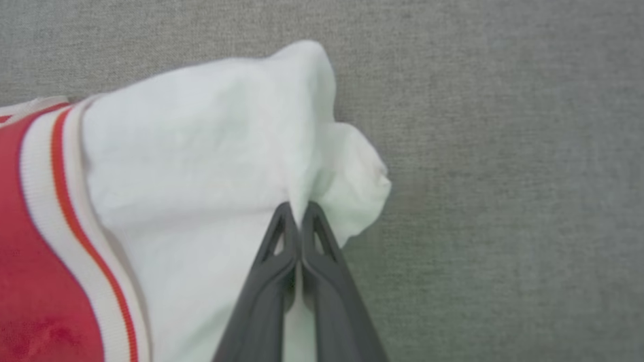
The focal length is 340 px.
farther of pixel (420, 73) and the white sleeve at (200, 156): pixel (420, 73)
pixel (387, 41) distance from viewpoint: 146 mm
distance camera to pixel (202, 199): 104 mm
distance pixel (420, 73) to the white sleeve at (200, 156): 96 mm
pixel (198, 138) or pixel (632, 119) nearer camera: pixel (198, 138)
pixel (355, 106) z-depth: 141 mm
